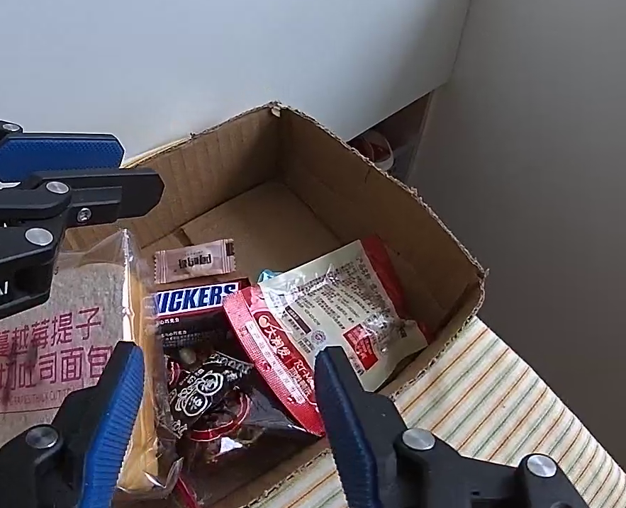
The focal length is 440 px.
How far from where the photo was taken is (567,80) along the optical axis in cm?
46.6

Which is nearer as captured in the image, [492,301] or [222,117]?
[222,117]

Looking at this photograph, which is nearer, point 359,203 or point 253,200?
point 359,203

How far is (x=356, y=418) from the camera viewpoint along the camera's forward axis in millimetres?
84

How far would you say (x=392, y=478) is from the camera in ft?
0.225

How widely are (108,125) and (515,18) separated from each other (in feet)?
1.679

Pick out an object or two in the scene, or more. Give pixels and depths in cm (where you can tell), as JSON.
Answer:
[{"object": "small pink sachet", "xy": [195, 261], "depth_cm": 24.5}, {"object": "open cardboard box", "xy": [443, 222]}, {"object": "sliced bread packet", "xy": [46, 356], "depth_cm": 14.2}, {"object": "dark snack bag", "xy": [216, 399], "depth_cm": 17.1}]

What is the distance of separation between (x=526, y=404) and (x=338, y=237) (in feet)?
0.502

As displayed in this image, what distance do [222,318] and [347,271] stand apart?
0.071 meters

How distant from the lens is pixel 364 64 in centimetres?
43.2

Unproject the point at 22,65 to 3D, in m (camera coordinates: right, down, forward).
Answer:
(-0.157, -0.107, 0.187)

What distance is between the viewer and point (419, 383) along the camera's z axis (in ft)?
0.736

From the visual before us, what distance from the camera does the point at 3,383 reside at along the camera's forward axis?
5.56 inches

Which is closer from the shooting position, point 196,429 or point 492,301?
point 196,429

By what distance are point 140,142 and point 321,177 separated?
0.456 ft

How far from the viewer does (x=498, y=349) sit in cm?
23.9

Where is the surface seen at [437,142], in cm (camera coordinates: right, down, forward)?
(21.6, -18.4, 70.3)

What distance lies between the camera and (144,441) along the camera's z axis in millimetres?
141
